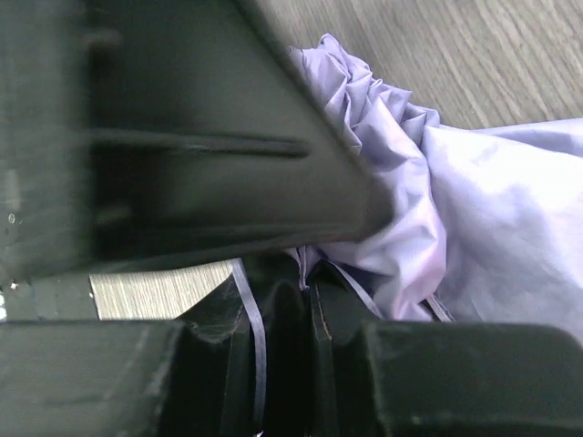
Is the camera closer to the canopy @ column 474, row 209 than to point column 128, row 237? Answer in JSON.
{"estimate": false}
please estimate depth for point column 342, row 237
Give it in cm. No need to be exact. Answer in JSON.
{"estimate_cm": 9}
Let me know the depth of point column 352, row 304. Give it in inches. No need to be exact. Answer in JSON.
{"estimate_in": 4}
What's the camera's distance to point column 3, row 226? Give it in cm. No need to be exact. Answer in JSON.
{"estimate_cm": 5}
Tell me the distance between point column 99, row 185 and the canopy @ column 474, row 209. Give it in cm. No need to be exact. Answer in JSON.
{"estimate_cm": 13}
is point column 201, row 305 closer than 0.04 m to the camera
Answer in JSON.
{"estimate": false}
